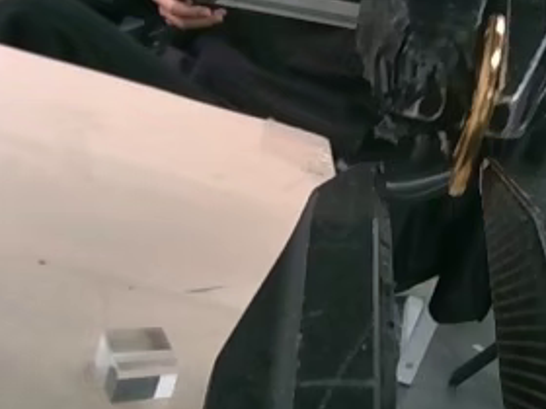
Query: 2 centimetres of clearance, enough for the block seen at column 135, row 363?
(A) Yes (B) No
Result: B
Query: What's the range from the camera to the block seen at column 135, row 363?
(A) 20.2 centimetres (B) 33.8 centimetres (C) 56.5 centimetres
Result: B
